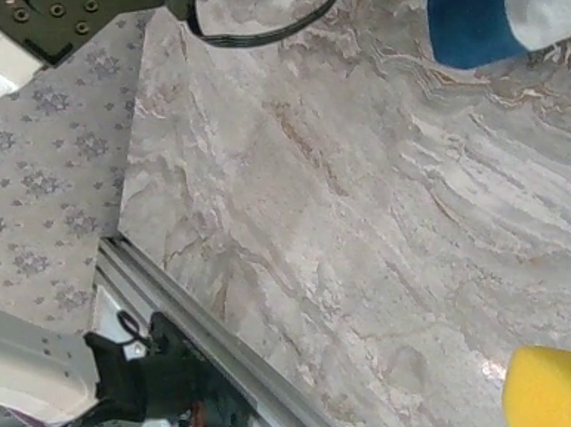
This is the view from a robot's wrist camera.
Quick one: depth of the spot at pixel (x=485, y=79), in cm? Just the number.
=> 34
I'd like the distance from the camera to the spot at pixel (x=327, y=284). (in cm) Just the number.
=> 45
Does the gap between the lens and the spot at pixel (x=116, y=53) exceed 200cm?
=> No
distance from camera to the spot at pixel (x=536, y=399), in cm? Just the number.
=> 9
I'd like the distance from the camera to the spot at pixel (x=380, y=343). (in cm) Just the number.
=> 41
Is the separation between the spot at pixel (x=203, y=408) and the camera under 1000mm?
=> Yes
